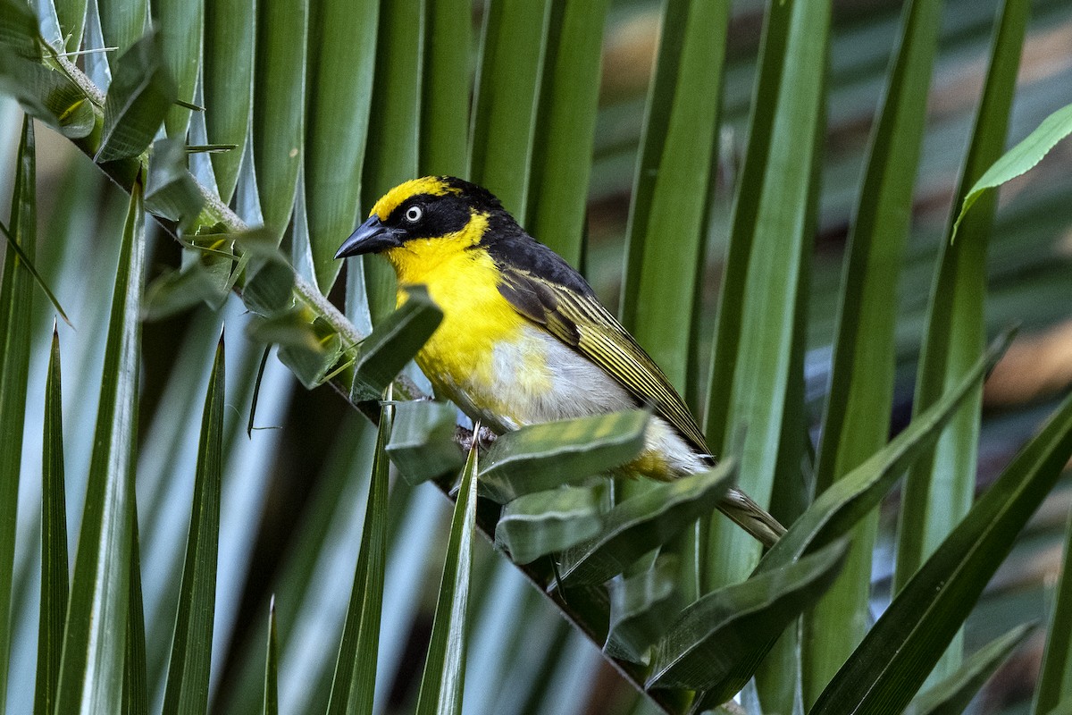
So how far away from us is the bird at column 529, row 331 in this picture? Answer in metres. Looks like 0.435 metres.
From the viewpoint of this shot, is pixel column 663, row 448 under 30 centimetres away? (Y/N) N
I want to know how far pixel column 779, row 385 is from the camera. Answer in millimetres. It's roughly 344 millimetres from the lens.
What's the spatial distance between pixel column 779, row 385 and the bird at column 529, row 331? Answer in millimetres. roughly 106 millimetres
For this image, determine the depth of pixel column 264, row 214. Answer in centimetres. 33.0 centimetres, roughly.
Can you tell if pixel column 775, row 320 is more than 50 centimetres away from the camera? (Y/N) N
